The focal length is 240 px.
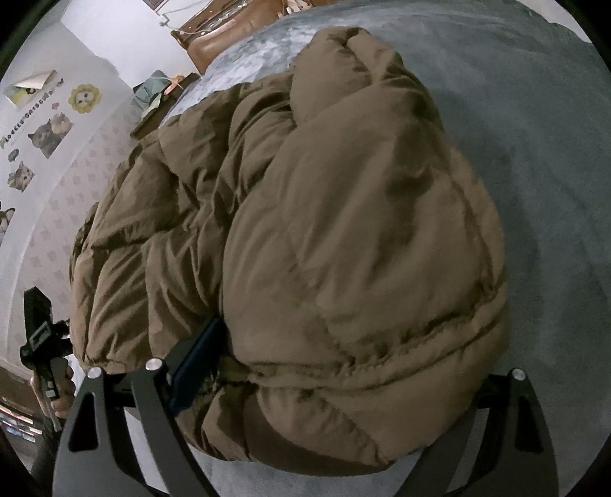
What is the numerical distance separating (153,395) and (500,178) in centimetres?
20.2

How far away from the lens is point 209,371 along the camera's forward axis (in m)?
0.08

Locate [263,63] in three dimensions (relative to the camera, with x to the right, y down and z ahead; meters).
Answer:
(-0.124, -0.536, 0.501)

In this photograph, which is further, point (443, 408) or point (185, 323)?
point (185, 323)

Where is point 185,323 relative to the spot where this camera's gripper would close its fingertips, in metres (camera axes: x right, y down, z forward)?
(-0.062, -0.001, -0.026)

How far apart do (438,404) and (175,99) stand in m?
1.82

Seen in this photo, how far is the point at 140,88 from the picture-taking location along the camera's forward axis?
46.36 inches

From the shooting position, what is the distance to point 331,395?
64 millimetres

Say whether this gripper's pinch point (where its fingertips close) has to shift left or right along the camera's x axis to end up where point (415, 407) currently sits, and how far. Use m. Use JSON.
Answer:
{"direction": "right", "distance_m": 0.029}

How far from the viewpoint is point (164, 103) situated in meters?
1.17

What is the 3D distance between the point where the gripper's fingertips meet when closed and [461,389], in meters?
0.09

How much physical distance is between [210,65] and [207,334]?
1.46 metres

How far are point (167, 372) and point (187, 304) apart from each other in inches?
1.87

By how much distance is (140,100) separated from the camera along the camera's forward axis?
1258mm

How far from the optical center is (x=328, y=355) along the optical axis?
0.06 m

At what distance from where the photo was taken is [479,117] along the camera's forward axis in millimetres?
129

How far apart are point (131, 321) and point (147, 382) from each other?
0.284 ft

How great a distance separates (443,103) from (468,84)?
0.164ft

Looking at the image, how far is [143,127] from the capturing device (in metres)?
1.29

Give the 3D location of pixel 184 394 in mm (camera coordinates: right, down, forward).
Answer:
(-42, 50, 62)

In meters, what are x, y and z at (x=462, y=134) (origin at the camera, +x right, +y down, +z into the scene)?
(0.118, -0.090, 0.134)

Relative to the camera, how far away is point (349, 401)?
61 mm
